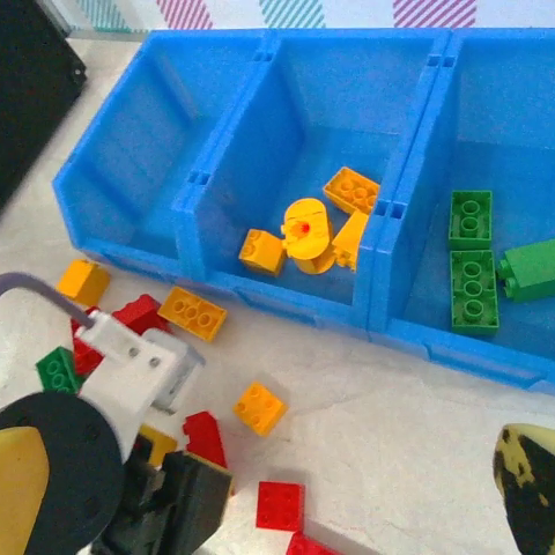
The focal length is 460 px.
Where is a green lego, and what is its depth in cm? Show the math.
Location: (538, 271)
Opposite edges: (530, 244), (542, 297)
Apparent size = sqrt((542 - 530)^2 + (297 - 244)^2) = 54 px
Actual size: about 4.1 cm
Distance from the camera = focal length * actual size / apparent size = 460 * 4.1 / 54 = 34.9 cm
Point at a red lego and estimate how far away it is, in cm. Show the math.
Location: (281, 500)
Opposite edges: (258, 504), (303, 508)
Apparent size = sqrt((303 - 258)^2 + (508 - 504)^2) = 45 px
Actual size: about 3.3 cm
Distance from the camera = focal length * actual size / apparent size = 460 * 3.3 / 45 = 33.7 cm
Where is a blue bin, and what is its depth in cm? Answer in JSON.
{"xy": [530, 120], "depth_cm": 37.9}
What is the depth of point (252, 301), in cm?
38.4
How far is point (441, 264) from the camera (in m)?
0.385
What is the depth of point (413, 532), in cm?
31.0
